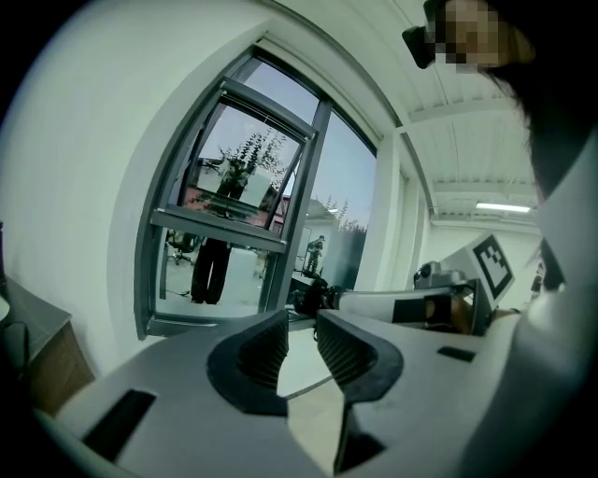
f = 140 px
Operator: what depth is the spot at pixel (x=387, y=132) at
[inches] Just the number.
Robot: 49
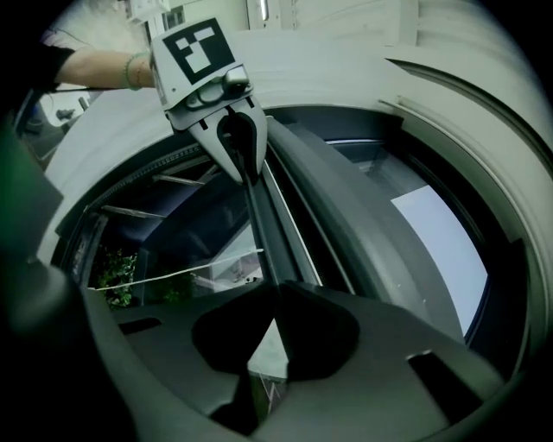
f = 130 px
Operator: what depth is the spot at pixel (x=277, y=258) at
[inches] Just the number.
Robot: 5
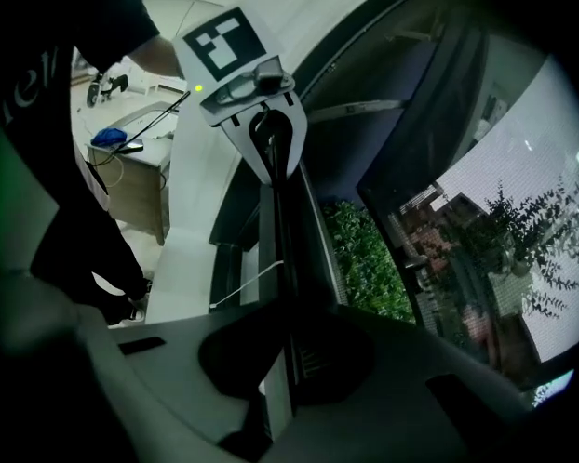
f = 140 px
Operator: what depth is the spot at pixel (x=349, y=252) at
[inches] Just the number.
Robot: 20
